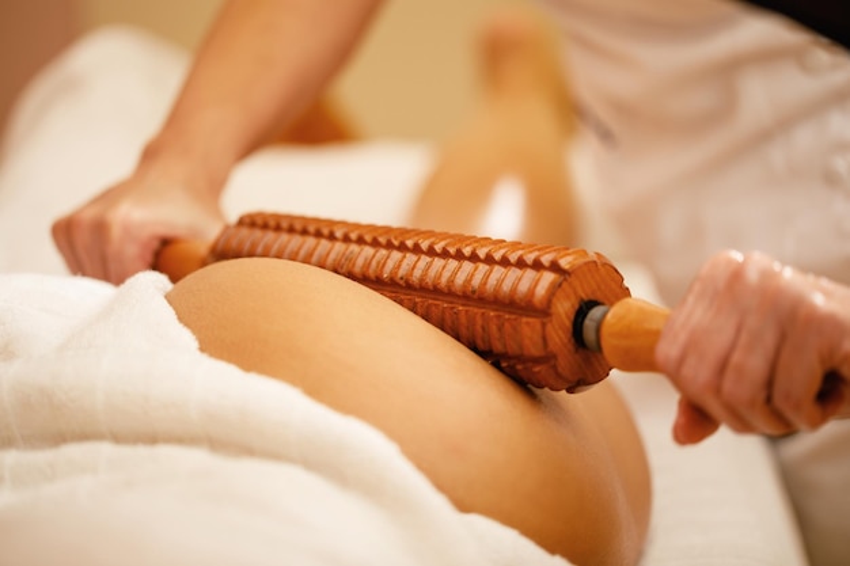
Prompt: What's the depth to the wooden massage roller?
Response: 793 mm

Prompt: Estimate the distance between the camera and the spot at pixel 31,315.
Response: 821 mm

Prompt: I'd like to know which is nearer the camera: the spot at pixel 269,329 or the spot at pixel 255,53.
Response: the spot at pixel 269,329

Prompt: What distance separates the spot at pixel 492,263 from the camera?
Response: 791 mm

